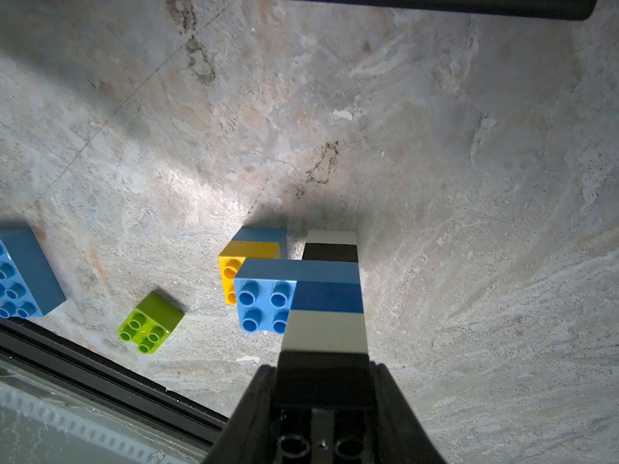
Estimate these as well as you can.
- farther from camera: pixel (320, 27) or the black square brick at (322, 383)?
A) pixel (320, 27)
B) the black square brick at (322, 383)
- A) pixel (320, 27)
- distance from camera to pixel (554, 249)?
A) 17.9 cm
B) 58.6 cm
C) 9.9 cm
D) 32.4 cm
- A) 17.9 cm
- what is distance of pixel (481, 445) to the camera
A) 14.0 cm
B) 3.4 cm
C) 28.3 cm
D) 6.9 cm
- C) 28.3 cm
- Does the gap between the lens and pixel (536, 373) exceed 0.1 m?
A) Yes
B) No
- A) Yes
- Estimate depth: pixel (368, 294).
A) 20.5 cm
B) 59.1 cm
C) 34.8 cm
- A) 20.5 cm
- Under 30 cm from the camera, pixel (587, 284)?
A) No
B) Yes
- B) Yes
